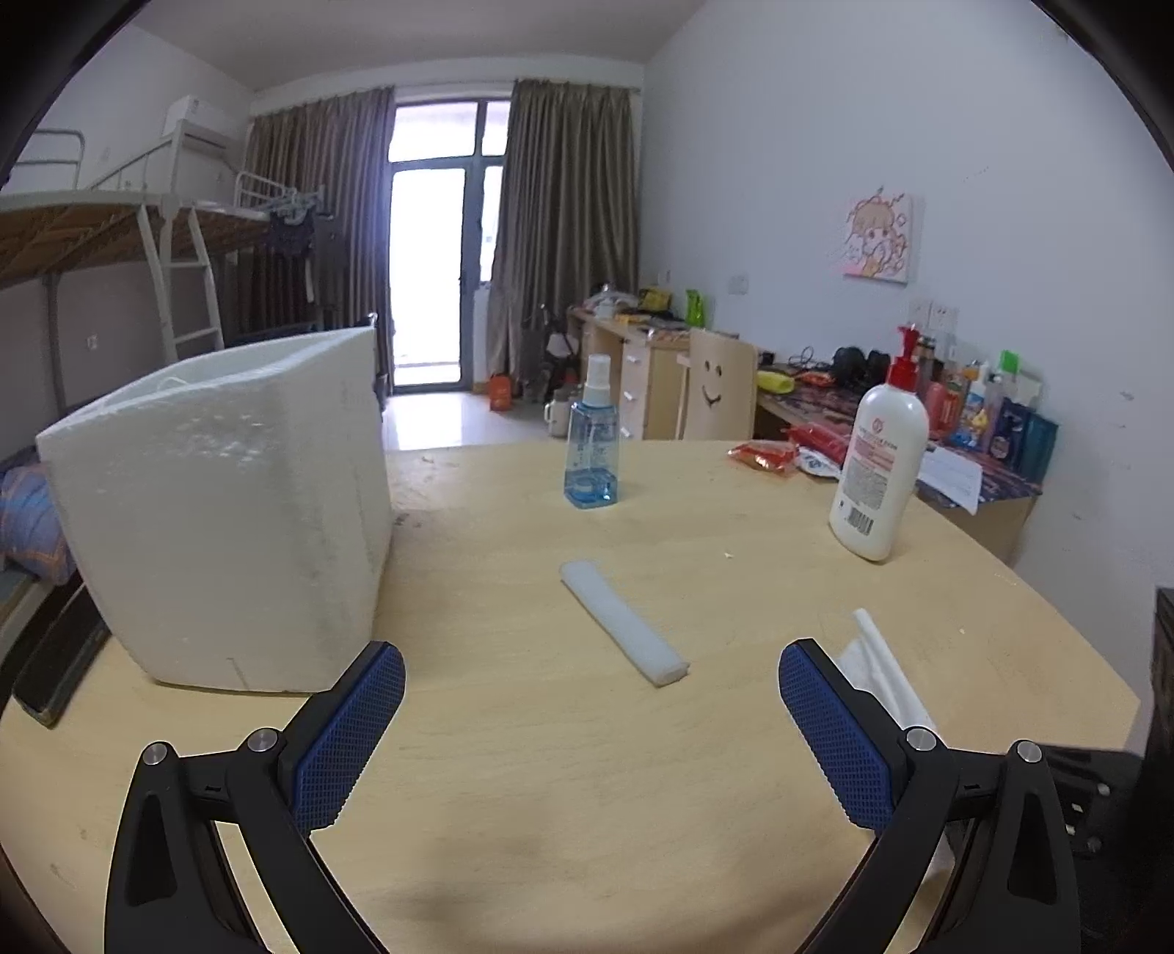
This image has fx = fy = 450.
To reach the blue spray bottle, the white foam box at (x=221, y=498) would have to move horizontally in the image, toward the right.
Horizontal move in the image needed to bring the curved white foam strip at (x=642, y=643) to the white foam box at (x=221, y=498): left.
Pushing the blue spray bottle to the white foam box at (x=221, y=498) moves it, in depth from the camera, closer
Sliding the curved white foam strip over to the white foam box at (x=221, y=498) would move it in the image in this vertical direction: up.
The blue spray bottle is the target; the vertical direction the curved white foam strip needs to travel in the image is up.
the blue spray bottle is the destination; in depth from the camera, the curved white foam strip goes farther
